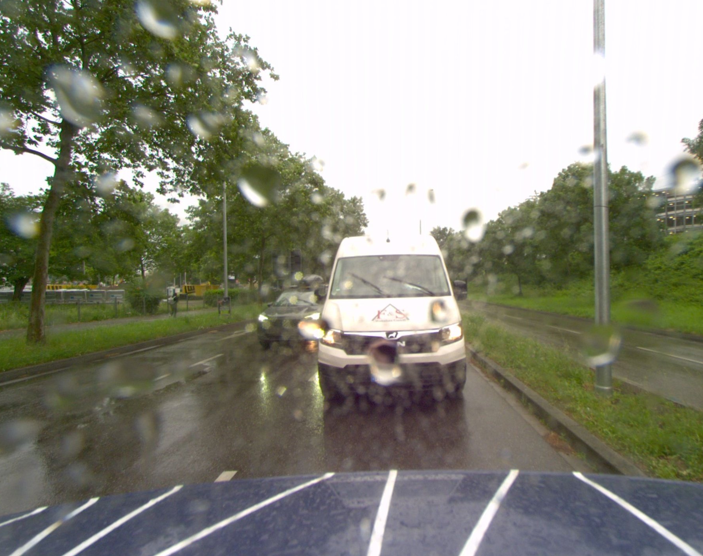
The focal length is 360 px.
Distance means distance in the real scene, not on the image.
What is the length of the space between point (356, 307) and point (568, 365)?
401 cm

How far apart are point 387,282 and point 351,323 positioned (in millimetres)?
2054

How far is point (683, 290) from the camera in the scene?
19.9 metres

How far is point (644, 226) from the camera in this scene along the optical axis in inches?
816

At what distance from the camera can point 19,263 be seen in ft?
90.3

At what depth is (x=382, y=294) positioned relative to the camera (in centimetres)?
659

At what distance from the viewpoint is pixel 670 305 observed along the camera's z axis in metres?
17.6

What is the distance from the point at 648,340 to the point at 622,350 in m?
5.53

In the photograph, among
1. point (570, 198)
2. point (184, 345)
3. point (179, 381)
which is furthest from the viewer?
point (570, 198)

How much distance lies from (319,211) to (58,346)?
16.0 metres

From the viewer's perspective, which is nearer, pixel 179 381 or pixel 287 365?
pixel 179 381

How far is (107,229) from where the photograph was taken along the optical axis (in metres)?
13.4

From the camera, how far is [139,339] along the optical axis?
39.9 feet

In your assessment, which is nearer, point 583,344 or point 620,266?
point 583,344

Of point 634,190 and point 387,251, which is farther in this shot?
point 634,190

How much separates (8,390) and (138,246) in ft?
27.9

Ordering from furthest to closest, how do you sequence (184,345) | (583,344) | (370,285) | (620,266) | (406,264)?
1. (620,266)
2. (184,345)
3. (583,344)
4. (370,285)
5. (406,264)

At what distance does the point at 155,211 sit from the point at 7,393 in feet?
137

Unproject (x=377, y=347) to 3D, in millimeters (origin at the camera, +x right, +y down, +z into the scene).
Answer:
(336, 833, 4226)

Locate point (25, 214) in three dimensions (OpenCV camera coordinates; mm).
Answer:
(-20560, -3979, 25933)

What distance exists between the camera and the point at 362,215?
50.9 m

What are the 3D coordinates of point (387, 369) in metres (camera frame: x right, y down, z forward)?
(0.45, 1.09, 4.22)

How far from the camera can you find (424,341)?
4.19 m
